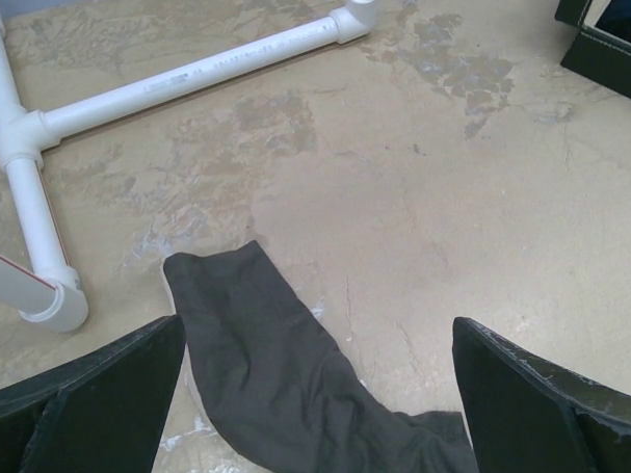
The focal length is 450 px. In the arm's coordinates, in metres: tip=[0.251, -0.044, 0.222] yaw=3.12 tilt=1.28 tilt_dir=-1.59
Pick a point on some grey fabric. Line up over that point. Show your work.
Grey fabric: pixel (294, 413)
Spot straight below the gripper: (329, 398)
Offset right in the picture: about -0.024 m
Offset up in the picture: about -0.011 m
Picture right, in the arm's axes = (cos(yaw), sin(yaw)) = (cos(3.12), sin(3.12)) = (-1.000, 0.022)
Picture up, in the arm's axes = (-sin(yaw), cos(yaw)) = (-0.022, -1.000)
Move = offset right * picture right + offset up * picture up = -0.024 * (-1.000, 0.022) + (-0.011) * (-0.022, -1.000) = (0.024, 0.010) m
Goal = tip + move = (0.251, -0.044) + (0.024, 0.010) = (0.275, -0.034) m
Distance to move = sqrt(0.024^2 + 0.010^2) = 0.026 m
Lined up to begin with (within 0.02 m)? 0.026 >= 0.02, so no
